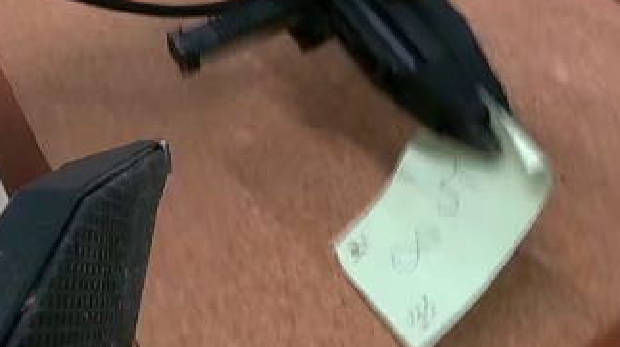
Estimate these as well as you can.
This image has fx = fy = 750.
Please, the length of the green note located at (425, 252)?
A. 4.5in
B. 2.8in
B
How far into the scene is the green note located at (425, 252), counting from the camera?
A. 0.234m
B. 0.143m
A
